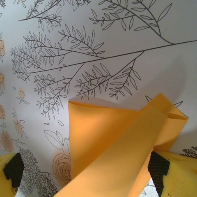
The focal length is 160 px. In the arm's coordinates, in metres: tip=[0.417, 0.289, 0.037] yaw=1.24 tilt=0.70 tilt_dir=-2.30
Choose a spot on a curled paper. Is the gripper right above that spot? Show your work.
Curled paper: pixel (117, 139)
Spot straight below the gripper: (103, 147)
Gap right in the image ≈ 0.014 m
Gap up in the image ≈ 0.012 m
Image right, in the arm's axes = (cos(yaw), sin(yaw)) = (cos(1.24), sin(1.24)) = (0.325, 0.946)
Image up, in the arm's axes = (-sin(yaw), cos(yaw)) = (-0.946, 0.325)
Move = gap right * image right + gap up * image up = 0.014 * (0.325, 0.946) + 0.012 * (-0.946, 0.325) = (-0.007, 0.017) m
Target = tip + move = (0.417, 0.289) + (-0.007, 0.017) = (0.410, 0.306) m
Length of the move = sqrt((-0.007)^2 + 0.017^2) = 0.018 m
Lined up (within 0.02 m)? 0.018 < 0.02, so yes
